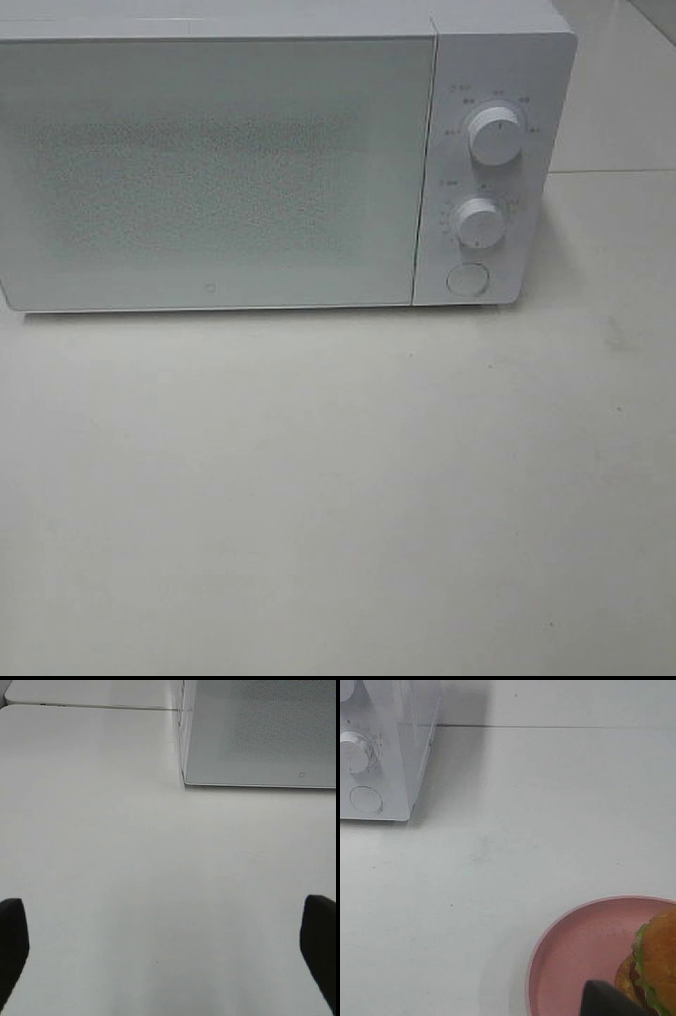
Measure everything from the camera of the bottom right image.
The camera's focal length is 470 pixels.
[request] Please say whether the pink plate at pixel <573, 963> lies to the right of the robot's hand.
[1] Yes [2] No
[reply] [1] Yes
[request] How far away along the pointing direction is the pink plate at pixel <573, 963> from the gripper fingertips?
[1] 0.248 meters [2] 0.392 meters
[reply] [1] 0.248 meters
